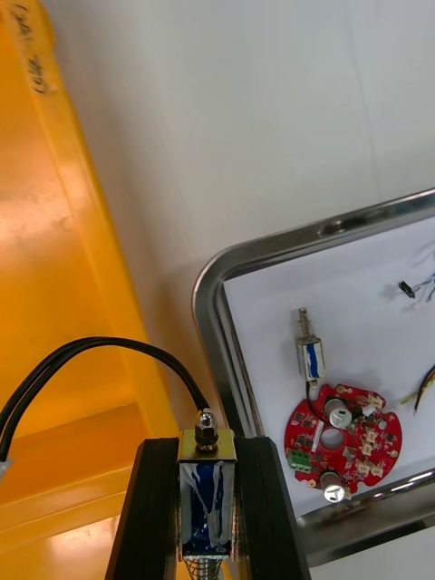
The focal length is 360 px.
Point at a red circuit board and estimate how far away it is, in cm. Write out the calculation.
Location: (366, 451)
Edges: (286, 429), (401, 448)
Apparent size = √((401 − 286)² + (448 − 429)²) = 117 px
Physical size ≈ 9.2 cm
Distance from the camera = focal length × physical size / apparent size = 360 × 9.2 / 117 = 28.3 cm
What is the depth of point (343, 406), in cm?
26.5
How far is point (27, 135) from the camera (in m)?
0.229
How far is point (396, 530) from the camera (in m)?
0.276
